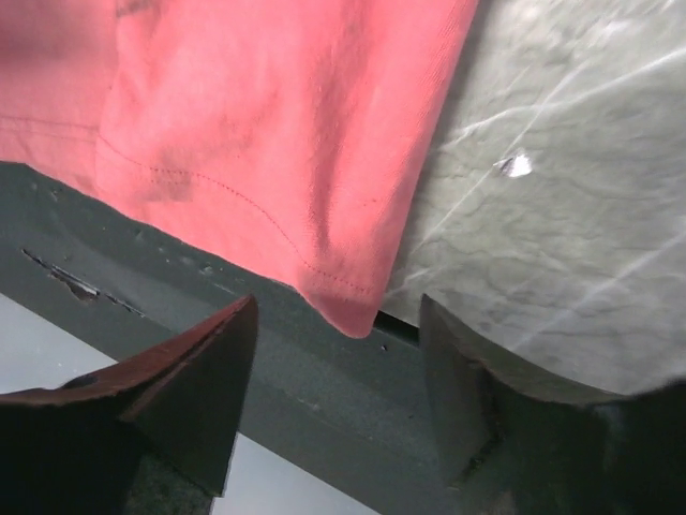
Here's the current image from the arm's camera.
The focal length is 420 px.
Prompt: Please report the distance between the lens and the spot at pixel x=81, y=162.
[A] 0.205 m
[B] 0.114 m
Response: [A] 0.205 m

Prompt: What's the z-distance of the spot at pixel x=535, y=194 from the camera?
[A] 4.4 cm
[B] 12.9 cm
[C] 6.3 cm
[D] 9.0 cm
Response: [B] 12.9 cm

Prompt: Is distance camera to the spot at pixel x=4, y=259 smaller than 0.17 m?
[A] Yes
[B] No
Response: [B] No

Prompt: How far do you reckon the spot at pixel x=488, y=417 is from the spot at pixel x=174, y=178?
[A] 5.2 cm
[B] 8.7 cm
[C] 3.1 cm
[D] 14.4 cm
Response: [D] 14.4 cm

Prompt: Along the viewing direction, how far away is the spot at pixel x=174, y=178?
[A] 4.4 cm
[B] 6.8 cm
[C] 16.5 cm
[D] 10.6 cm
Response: [C] 16.5 cm

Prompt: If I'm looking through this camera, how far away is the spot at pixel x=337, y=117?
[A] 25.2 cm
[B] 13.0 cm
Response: [B] 13.0 cm

